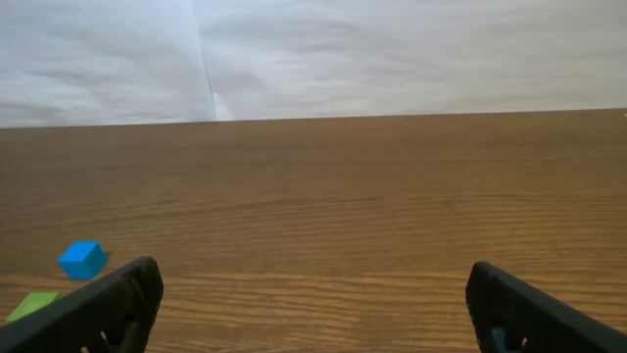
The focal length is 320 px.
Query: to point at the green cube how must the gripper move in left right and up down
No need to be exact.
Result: left 234 millimeters and down 142 millimeters
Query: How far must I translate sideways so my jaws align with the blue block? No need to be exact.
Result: left 226 millimeters
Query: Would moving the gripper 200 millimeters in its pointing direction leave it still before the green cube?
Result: nope
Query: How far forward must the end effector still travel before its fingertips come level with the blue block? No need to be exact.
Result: 157 millimeters
